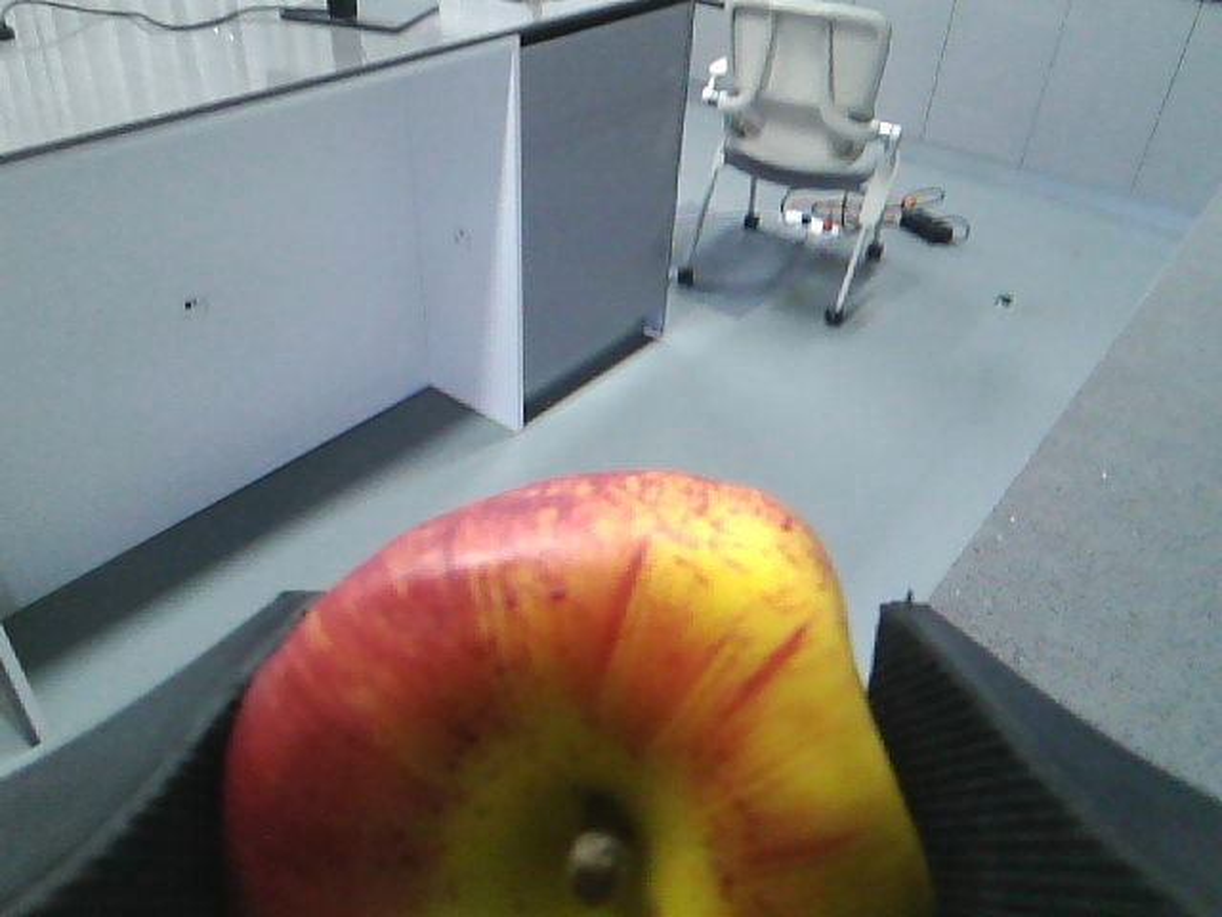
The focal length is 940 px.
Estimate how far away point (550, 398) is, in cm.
238.7
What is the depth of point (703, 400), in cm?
246.0
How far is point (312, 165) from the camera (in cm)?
190.7
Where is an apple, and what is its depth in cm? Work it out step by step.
Position in the image: (579, 698)
Opposite edges: (245, 694), (863, 694)
Span in the image = 863 - 245 = 618 px
Real span: about 6.1 cm
Distance = focal length * real span / span in the image = 940 * 6.1 / 618 = 9.3 cm
